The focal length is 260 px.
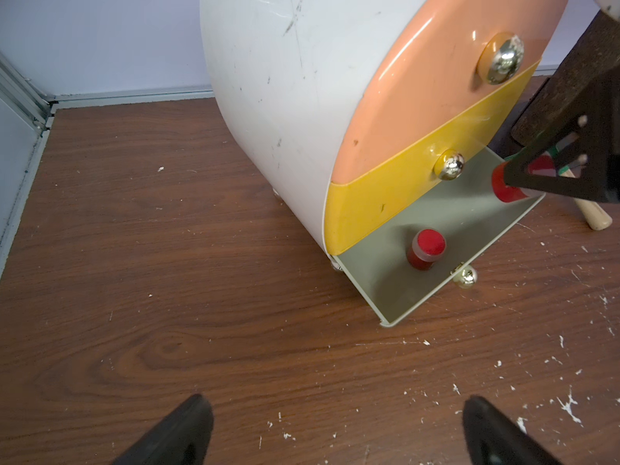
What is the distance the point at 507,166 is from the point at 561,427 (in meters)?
0.256

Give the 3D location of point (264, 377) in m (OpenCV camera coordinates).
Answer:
(-0.045, 0.138, 0.260)

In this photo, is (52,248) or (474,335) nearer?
(474,335)

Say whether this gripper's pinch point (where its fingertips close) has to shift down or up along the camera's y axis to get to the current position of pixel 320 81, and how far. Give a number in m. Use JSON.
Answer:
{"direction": "up", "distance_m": 0.129}

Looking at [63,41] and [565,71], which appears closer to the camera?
[565,71]

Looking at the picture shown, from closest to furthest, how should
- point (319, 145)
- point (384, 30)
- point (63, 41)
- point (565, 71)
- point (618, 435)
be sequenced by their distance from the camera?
point (384, 30) < point (319, 145) < point (618, 435) < point (565, 71) < point (63, 41)

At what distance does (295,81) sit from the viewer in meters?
0.151

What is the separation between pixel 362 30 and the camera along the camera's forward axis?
0.122m

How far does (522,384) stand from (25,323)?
20.91 inches

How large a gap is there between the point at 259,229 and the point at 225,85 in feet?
0.548

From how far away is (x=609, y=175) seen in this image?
0.128m

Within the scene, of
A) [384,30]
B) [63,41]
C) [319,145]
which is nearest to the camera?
[384,30]

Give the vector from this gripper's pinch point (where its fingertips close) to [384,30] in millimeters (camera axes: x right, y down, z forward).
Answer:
(24, -138, 26)

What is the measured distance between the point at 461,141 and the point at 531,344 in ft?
0.776

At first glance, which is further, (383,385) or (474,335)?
(474,335)

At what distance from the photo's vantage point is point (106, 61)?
453 millimetres

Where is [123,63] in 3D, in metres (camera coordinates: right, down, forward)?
(-0.288, -0.244, 0.456)

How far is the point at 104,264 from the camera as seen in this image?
0.326 m

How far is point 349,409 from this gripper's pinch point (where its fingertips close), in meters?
0.189

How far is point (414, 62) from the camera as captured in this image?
0.390ft

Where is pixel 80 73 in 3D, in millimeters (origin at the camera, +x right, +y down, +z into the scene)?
(-356, -231, 464)

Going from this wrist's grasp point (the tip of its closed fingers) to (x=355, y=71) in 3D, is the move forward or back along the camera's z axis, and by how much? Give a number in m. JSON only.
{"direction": "forward", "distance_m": 0.035}

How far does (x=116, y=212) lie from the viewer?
36.3 centimetres

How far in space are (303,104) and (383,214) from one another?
4.11 inches

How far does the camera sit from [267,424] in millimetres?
241

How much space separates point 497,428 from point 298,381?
22.1 cm

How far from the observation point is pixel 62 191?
38.2 cm
